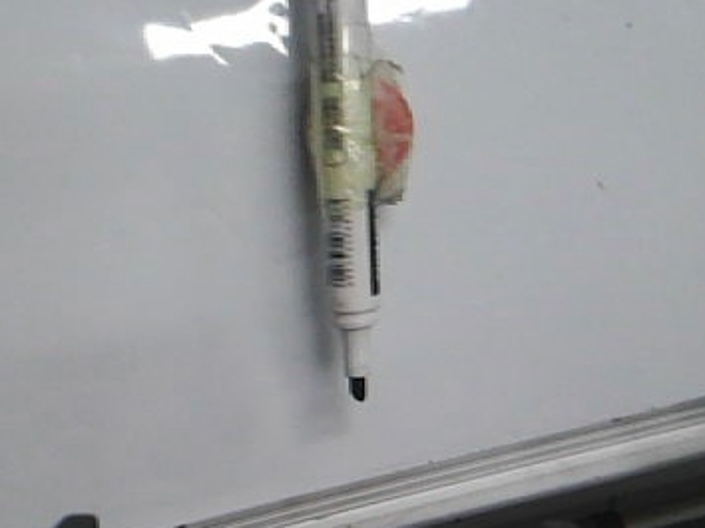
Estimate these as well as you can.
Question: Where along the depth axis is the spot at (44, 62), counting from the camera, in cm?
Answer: Relative to the camera, the spot at (44, 62) sits at a depth of 25.4 cm.

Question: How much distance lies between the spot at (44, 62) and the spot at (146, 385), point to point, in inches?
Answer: The spot at (44, 62) and the spot at (146, 385) are 3.6 in apart.

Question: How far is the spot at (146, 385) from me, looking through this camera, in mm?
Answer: The depth of the spot at (146, 385) is 274 mm.

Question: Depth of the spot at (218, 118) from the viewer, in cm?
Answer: The spot at (218, 118) lies at roughly 26.7 cm from the camera.

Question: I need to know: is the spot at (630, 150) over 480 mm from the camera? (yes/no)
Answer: no

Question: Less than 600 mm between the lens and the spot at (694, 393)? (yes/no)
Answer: yes

